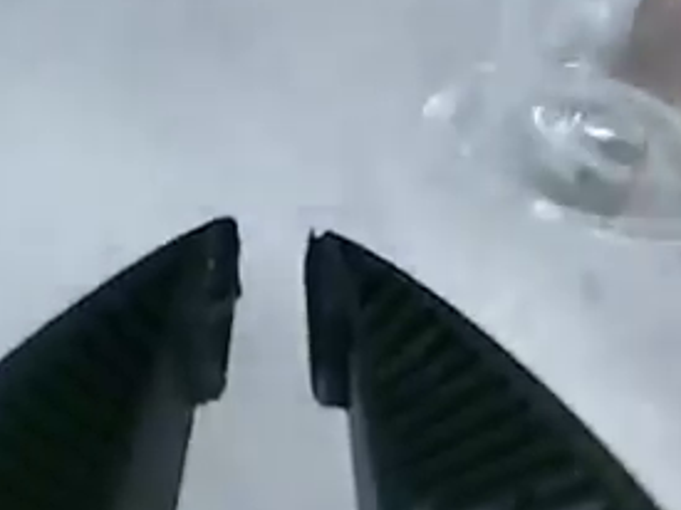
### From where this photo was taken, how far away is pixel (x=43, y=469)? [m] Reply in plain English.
Measured from the camera, pixel (x=43, y=469) is 0.097 metres away.

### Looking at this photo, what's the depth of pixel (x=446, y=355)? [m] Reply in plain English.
Measured from the camera, pixel (x=446, y=355) is 0.115 metres away.

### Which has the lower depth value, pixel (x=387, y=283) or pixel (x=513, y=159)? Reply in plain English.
Between pixel (x=387, y=283) and pixel (x=513, y=159), the one more in the foreground is pixel (x=387, y=283).

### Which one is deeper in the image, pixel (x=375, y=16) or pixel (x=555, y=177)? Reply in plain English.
Between pixel (x=375, y=16) and pixel (x=555, y=177), the one that lies farther from the camera is pixel (x=375, y=16).

